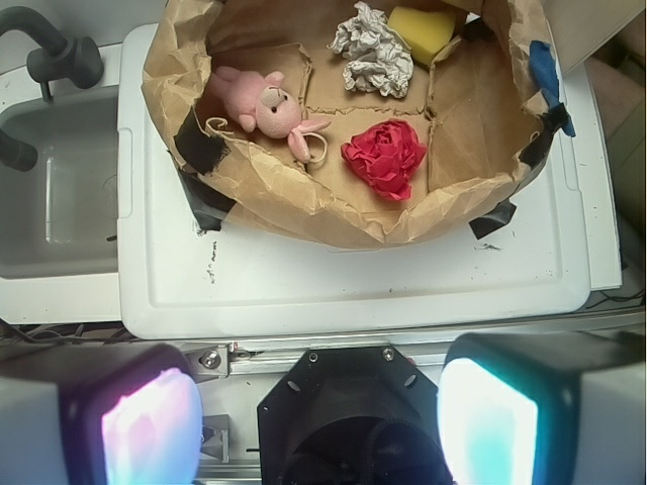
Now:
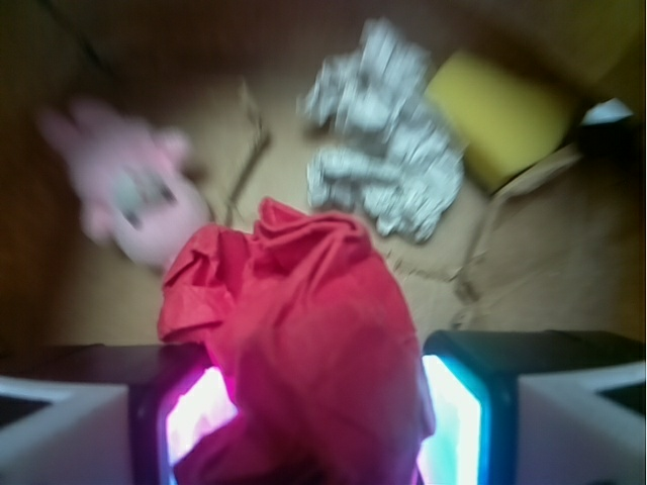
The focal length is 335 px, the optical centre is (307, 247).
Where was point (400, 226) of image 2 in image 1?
[391, 91]
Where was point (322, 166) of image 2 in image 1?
[351, 67]
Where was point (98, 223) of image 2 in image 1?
[251, 121]
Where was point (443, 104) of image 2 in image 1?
[396, 31]
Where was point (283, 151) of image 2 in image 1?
[323, 73]
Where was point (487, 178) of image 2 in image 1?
[424, 61]
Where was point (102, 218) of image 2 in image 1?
[253, 118]
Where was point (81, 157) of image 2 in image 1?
[233, 92]
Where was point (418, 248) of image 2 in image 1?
[401, 102]
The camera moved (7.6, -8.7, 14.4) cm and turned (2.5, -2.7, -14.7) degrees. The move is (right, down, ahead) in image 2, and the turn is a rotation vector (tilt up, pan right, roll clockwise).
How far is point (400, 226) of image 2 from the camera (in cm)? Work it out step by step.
In image 1: (391, 91)
Lens distortion: small
Without the rotation = (391, 91) rotated by (-2.5, 2.7, 14.7) degrees = (441, 134)
Parallax in y = 134 − 226 = -92 px
Pixels from centre = 134 − 247 = -113 px
Depth = (focal length × move down − pixels from centre × move ahead) / parallax = (335 × (-8.7) − (-113) × 14.4) / (-92) = (-2914.5 − (-1627.2)) / (-92) = -1287.3 / (-92) = 14.0 cm
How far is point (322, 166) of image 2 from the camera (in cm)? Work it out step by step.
In image 1: (351, 67)
Lens distortion: small
Without the rotation = (351, 67) rotated by (-2.5, 2.7, 14.7) degrees = (408, 102)
Parallax in x = 408 − 322 = 86 px
Pixels from centre = 408 − 307 = 101 px
Depth = (focal length × move right − pixels from centre × move ahead) / parallax = (335 × 7.6 − 101 × 14.4) / 86 = (2546 − 1454.4) / 86 = 1091.6 / 86 = 12.7 cm
